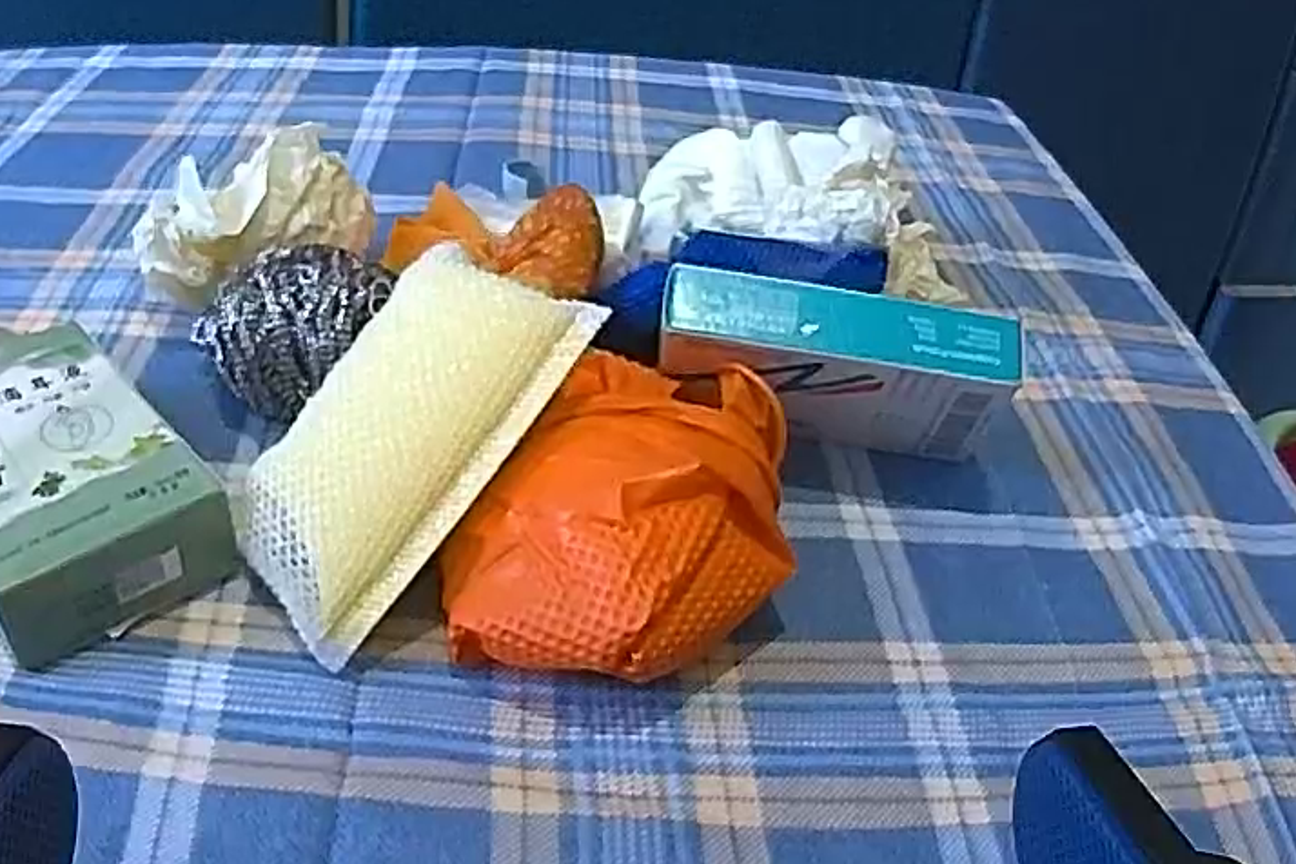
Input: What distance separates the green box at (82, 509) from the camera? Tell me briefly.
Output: The camera is 21.9 centimeters from the green box at (82, 509).
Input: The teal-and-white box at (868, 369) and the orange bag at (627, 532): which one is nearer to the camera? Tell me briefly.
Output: The orange bag.
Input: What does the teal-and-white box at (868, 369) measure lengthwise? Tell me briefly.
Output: Approximately 8.7 centimeters.
